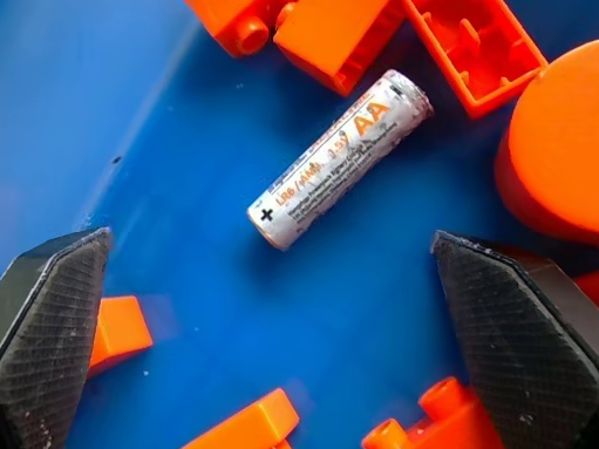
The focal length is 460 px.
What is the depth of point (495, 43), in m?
0.09
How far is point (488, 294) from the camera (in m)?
0.08
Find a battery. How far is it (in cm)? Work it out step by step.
Pixel: (395, 107)
Opposite edges: (260, 231), (416, 87)
Size in pixels = sqrt((416 - 260)^2 + (231 - 87)^2) = 212 px
True size ≈ 4.5 cm
Distance from the camera = focal length * true size / size in pixels = 460 * 4.5 / 212 = 9.8 cm
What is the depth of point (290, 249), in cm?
11.2
